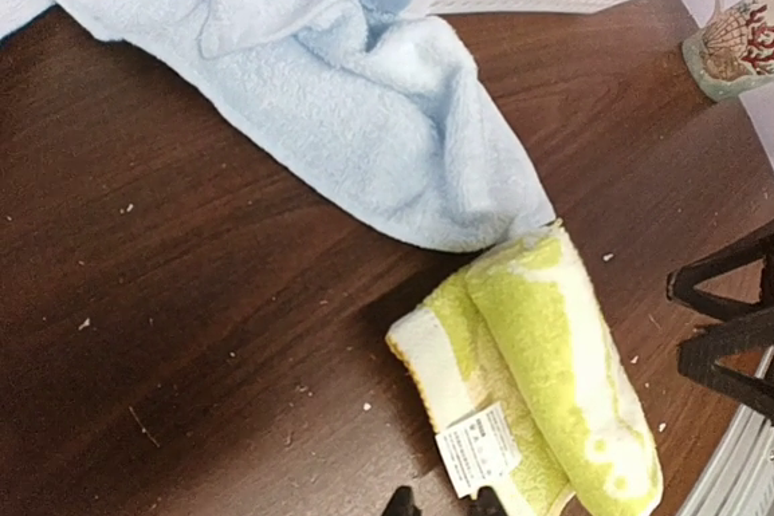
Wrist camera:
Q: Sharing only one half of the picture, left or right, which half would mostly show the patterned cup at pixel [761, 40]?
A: right
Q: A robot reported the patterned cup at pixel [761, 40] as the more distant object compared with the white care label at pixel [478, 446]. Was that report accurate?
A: yes
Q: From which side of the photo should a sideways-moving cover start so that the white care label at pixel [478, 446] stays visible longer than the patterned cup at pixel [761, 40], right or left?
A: right
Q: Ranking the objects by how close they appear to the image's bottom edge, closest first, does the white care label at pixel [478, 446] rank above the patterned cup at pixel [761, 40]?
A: yes
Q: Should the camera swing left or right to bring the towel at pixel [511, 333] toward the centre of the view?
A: right
